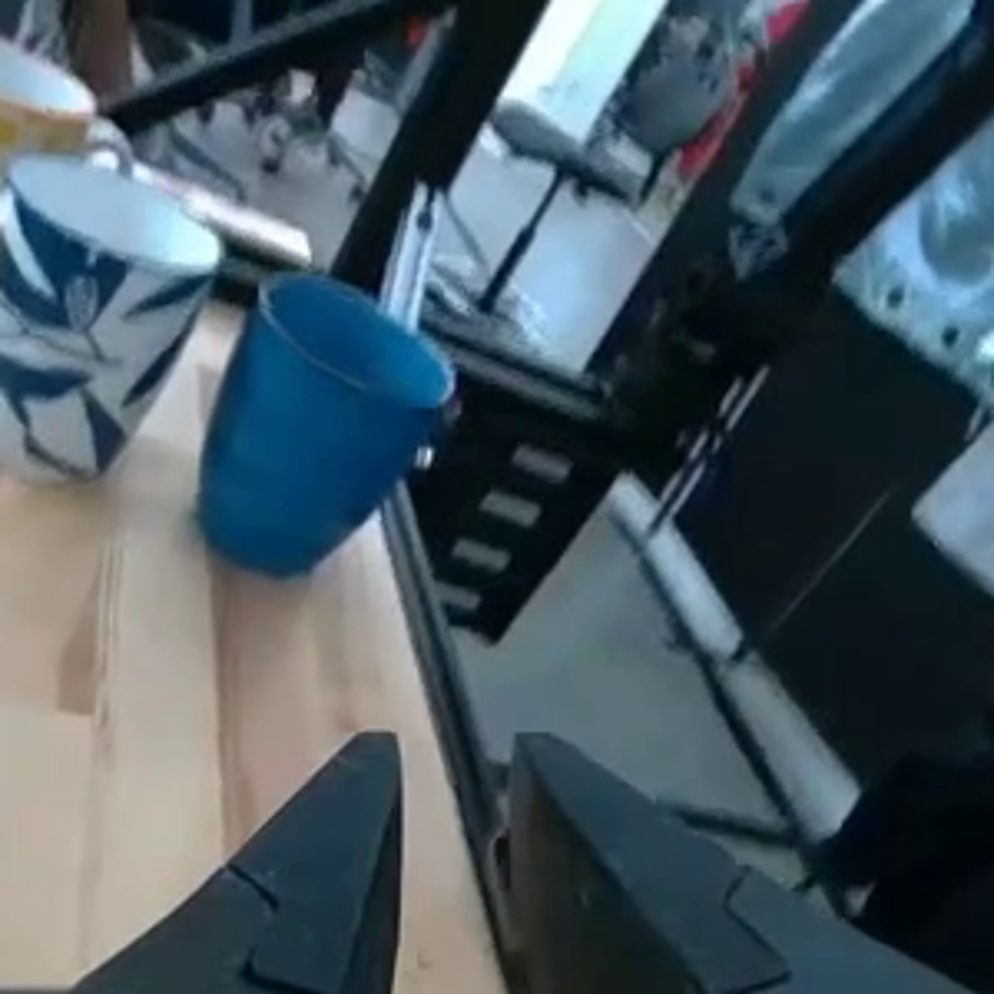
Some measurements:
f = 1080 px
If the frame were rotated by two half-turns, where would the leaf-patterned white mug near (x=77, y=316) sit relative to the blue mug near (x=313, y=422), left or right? left
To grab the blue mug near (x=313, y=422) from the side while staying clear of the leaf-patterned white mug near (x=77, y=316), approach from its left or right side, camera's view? right
